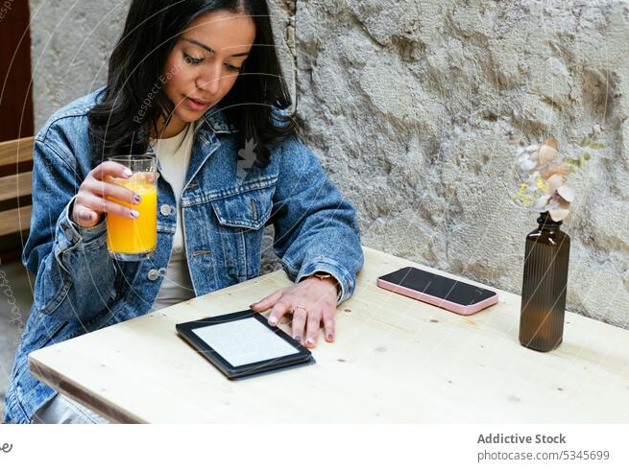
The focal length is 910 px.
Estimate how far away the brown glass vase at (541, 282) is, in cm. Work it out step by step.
Edge pixels: (549, 214), (538, 351)
True size across the line of sight: about 18.6 cm
Apparent size = sqrt((549 - 538)^2 + (351 - 214)^2) = 137 px
Distance = focal length * true size / apparent size = 910 * 18.6 / 137 = 123.5 cm
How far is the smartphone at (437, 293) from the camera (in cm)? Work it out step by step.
Edge pixels: (387, 273), (489, 307)
True size across the line of sight: about 16.9 cm
Apparent size = sqrt((489 - 387)^2 + (307 - 273)^2) = 108 px
Distance = focal length * true size / apparent size = 910 * 16.9 / 108 = 142.4 cm
